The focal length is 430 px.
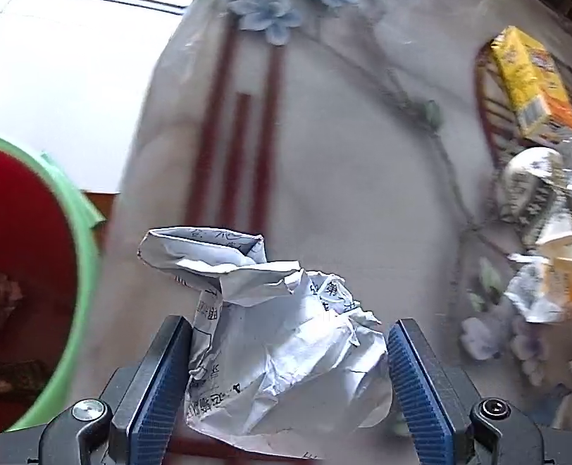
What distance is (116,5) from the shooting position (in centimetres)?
118.8

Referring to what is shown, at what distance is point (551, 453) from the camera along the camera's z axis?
0.064m

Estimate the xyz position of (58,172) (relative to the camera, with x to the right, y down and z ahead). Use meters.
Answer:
(-0.163, -0.041, 0.278)

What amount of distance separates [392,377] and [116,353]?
0.126 metres

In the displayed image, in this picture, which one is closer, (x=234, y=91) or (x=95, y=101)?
(x=234, y=91)

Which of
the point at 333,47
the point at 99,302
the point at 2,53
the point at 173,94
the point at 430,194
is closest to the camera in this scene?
the point at 99,302

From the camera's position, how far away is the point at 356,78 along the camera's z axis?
0.296 metres

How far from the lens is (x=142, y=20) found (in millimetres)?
1195

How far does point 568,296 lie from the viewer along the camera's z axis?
9.50 inches

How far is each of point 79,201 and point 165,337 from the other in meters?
0.212

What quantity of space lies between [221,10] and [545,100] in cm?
29.3

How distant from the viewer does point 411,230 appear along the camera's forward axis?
25.8cm

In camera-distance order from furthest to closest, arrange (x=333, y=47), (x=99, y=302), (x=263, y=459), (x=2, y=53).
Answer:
(x=2, y=53) → (x=333, y=47) → (x=99, y=302) → (x=263, y=459)

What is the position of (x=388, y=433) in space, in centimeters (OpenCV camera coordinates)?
(5.2, 10.4, 20.2)

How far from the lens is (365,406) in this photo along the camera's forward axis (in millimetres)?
106

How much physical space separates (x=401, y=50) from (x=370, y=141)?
11.9 centimetres

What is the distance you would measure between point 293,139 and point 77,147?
902mm

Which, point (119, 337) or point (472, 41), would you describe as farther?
point (472, 41)

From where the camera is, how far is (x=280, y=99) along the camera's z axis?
263 mm

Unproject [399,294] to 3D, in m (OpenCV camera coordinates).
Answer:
(0.064, 0.035, 0.237)

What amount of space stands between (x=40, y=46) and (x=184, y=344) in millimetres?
1290

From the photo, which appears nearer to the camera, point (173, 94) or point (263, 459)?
point (263, 459)

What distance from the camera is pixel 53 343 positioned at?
39.5cm
